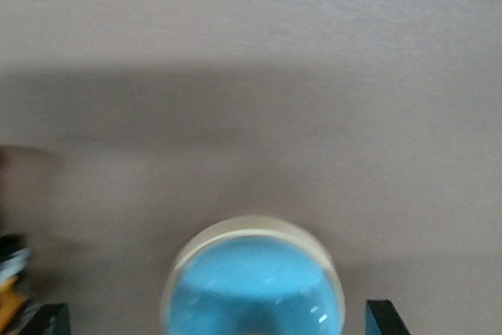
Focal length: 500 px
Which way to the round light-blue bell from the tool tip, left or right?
right
